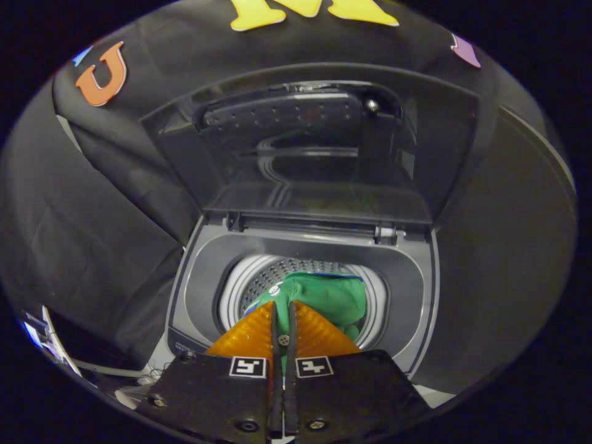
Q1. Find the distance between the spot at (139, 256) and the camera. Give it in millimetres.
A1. The camera is 746 mm from the spot at (139, 256).

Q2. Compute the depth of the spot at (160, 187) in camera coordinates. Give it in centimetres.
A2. 68.0 cm or so.

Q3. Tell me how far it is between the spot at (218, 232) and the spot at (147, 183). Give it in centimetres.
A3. I'd say 65.5 cm.

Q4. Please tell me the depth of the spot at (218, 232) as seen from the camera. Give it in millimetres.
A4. Maybe 264 mm.

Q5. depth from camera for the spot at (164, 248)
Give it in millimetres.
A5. I'd estimate 879 mm.

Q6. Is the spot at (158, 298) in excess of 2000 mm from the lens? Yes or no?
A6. no

